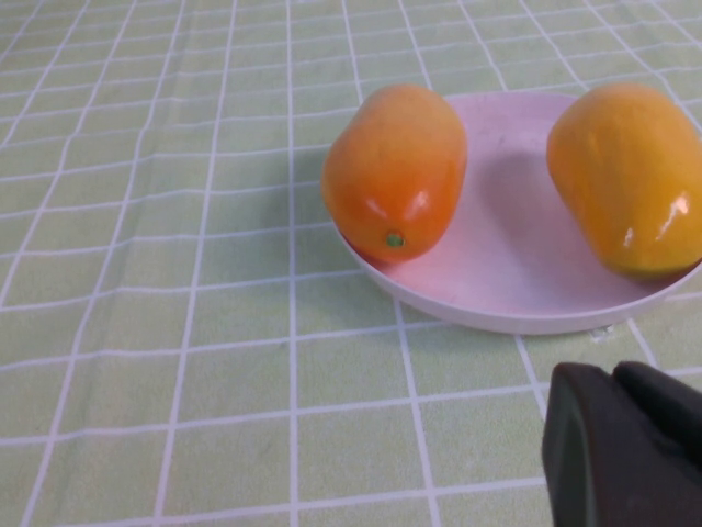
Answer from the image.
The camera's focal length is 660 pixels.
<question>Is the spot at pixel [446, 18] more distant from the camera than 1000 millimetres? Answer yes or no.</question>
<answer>No</answer>
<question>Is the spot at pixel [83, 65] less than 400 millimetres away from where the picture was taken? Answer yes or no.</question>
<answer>No</answer>
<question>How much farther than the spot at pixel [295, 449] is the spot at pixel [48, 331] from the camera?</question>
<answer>58 millimetres</answer>
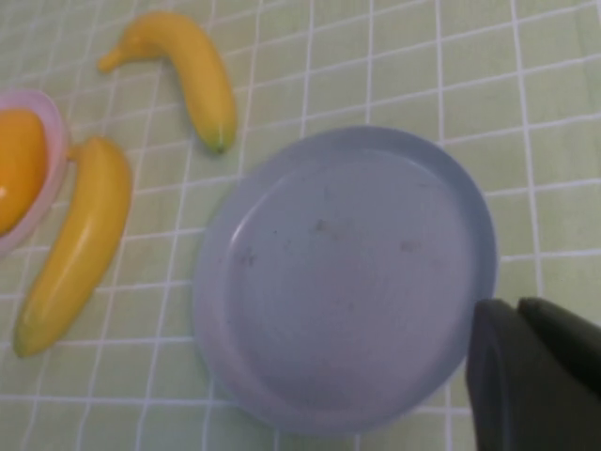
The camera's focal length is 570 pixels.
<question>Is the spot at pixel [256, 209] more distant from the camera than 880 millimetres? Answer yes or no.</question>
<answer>No</answer>
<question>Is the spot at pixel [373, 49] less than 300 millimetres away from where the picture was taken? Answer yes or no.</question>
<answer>No</answer>
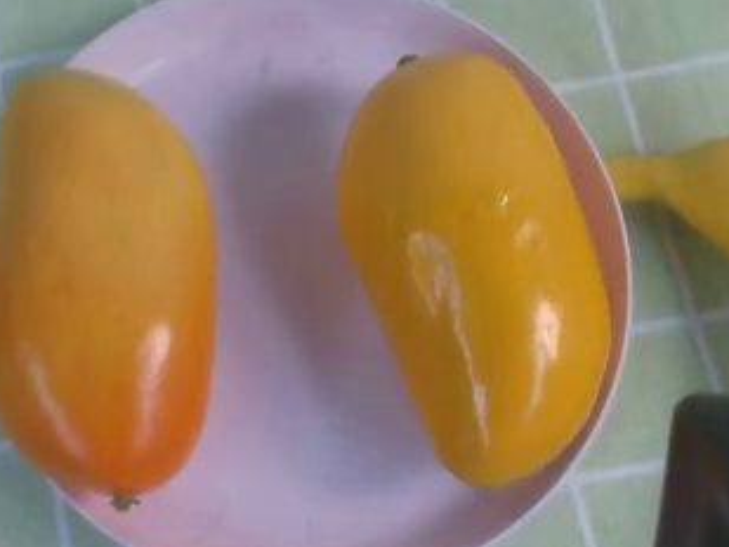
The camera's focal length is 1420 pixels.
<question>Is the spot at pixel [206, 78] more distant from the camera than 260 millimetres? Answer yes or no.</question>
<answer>Yes</answer>
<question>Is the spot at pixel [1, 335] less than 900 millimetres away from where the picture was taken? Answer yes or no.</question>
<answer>Yes</answer>
